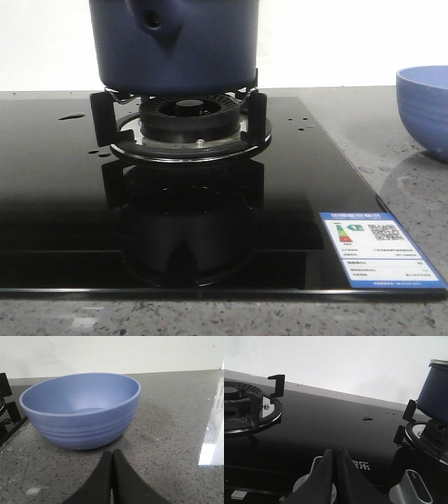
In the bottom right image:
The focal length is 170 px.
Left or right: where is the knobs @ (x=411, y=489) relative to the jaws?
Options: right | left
right
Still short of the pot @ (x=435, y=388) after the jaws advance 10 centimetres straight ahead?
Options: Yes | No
Yes
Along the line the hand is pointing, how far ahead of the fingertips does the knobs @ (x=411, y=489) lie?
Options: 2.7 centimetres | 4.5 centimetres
2.7 centimetres
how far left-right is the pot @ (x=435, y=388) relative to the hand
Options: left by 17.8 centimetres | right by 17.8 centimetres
right by 17.8 centimetres
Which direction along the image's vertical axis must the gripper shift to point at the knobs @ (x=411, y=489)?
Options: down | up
down
